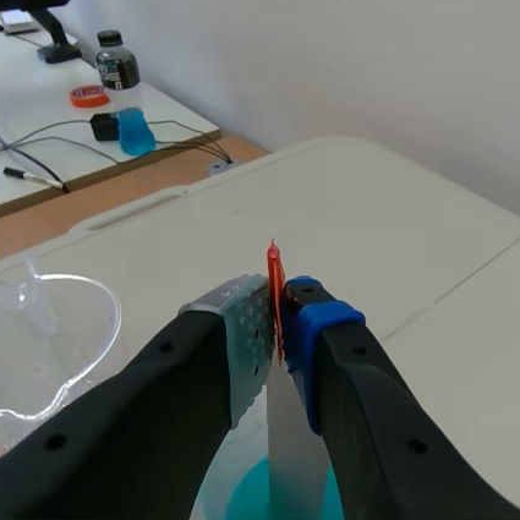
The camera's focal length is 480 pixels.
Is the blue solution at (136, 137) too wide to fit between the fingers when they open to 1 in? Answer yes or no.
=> yes
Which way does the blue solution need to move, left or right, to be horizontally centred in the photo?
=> right
